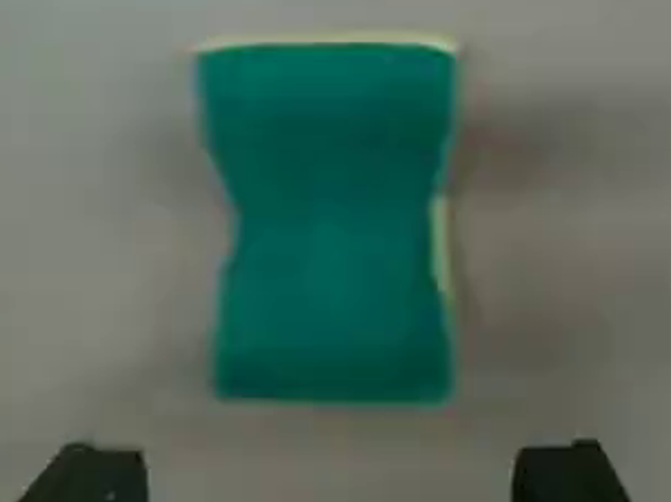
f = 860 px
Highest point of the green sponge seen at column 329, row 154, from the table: 27 mm
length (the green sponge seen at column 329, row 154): 98 mm
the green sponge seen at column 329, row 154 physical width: 57 mm
